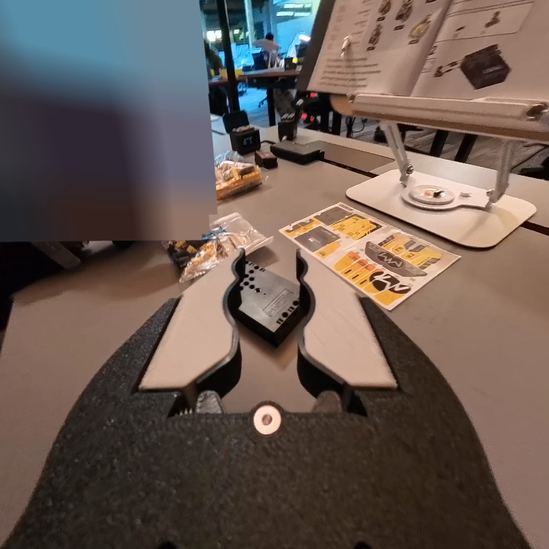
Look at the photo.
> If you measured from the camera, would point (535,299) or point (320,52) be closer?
point (535,299)
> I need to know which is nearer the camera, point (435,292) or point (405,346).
point (405,346)
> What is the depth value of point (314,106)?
2651mm
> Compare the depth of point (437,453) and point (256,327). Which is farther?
point (256,327)
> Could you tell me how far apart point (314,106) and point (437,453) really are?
3293mm
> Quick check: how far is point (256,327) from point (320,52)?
423mm
